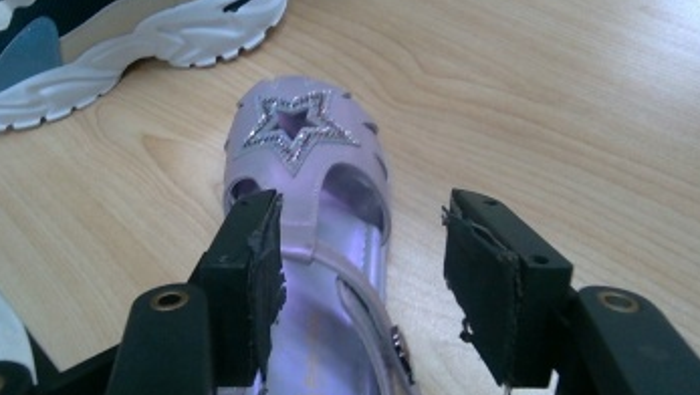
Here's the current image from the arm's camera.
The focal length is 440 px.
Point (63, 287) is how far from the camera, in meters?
roughly 0.196 meters
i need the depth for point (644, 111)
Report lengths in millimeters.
roughly 220 millimeters
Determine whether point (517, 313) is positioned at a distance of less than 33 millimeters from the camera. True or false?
false
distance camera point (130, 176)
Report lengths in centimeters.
roughly 22.3 centimeters
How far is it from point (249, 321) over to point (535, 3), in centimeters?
roughly 26.5 centimeters
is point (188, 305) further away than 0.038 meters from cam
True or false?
true
